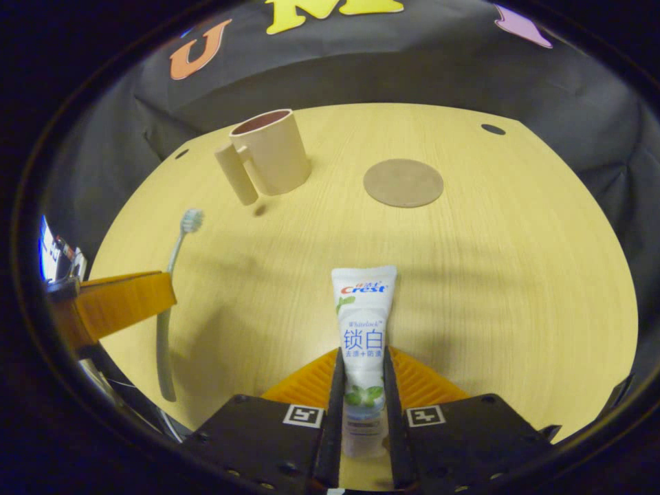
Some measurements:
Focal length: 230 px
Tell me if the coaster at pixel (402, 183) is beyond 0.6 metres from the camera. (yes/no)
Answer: No.
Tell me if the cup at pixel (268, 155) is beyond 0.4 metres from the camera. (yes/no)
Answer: No.
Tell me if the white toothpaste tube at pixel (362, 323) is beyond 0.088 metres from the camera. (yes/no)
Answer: Yes.
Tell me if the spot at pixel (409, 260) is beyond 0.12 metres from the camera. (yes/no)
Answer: Yes.
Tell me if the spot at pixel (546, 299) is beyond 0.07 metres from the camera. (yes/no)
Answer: Yes.
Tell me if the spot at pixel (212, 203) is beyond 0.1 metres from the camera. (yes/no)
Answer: Yes.
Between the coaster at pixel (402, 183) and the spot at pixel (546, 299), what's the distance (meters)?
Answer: 0.206 metres.
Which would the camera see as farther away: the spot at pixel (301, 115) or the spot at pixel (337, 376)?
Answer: The spot at pixel (301, 115).
